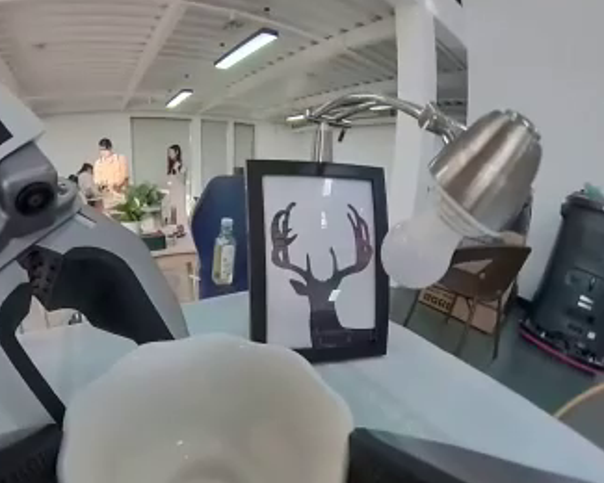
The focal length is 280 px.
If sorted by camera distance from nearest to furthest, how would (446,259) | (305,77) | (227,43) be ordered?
1. (446,259)
2. (227,43)
3. (305,77)

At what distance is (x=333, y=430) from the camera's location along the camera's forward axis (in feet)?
0.268

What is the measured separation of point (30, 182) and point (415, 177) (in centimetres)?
257.1

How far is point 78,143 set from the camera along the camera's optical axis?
430.4 centimetres

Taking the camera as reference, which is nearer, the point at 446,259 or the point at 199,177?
the point at 446,259

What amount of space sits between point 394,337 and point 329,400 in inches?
11.10

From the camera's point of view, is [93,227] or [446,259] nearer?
[93,227]

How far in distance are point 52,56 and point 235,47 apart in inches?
94.83

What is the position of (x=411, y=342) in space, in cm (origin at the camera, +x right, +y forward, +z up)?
(13.8, 33.6, -11.6)

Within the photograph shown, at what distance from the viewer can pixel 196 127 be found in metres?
5.179

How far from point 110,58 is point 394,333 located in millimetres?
4650

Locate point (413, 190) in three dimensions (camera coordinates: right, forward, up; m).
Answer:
(0.913, 2.400, 0.423)

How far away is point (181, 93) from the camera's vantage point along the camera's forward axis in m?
4.501

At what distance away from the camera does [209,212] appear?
1.034 meters

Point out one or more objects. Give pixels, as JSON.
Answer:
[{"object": "cup", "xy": [207, 470]}]

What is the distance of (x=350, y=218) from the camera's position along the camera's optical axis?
0.992 feet

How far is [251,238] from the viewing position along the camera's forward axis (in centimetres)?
26.4

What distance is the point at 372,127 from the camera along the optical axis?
16.992 feet
